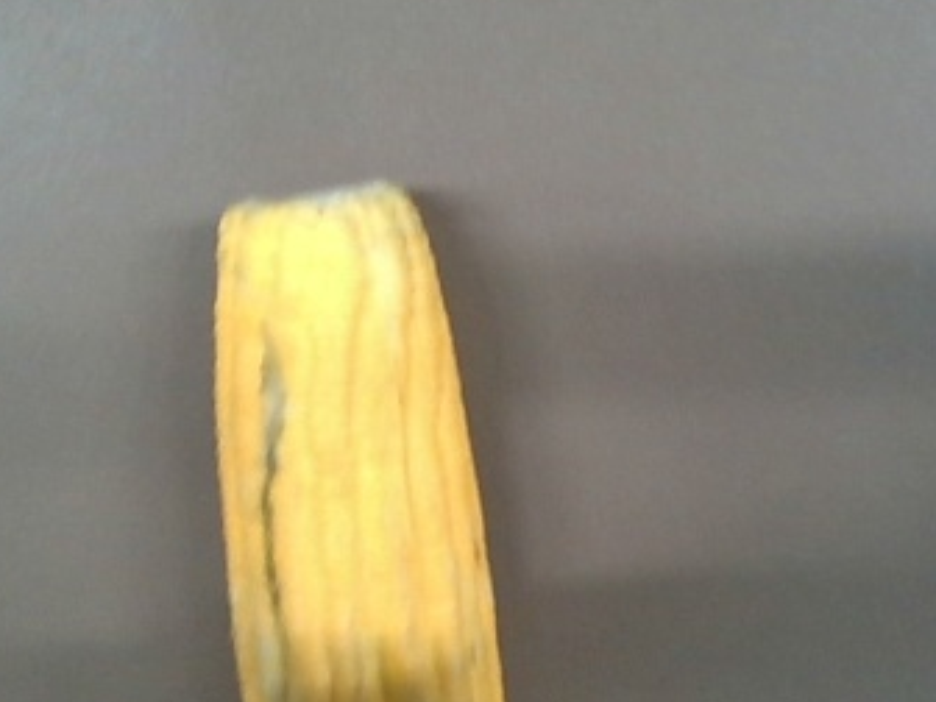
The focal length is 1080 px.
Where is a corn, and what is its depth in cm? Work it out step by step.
Position in the image: (360, 597)
Edges: (231, 615), (489, 586)
Span in the image = √((489 − 231)² + (615 − 586)²) = 260 px
True span ≈ 4.7 cm
Depth = focal length × true span / span in the image = 1080 × 4.7 / 260 = 19.5 cm
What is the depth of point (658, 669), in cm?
23.3
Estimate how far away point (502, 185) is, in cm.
21.3
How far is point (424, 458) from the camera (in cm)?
18.8
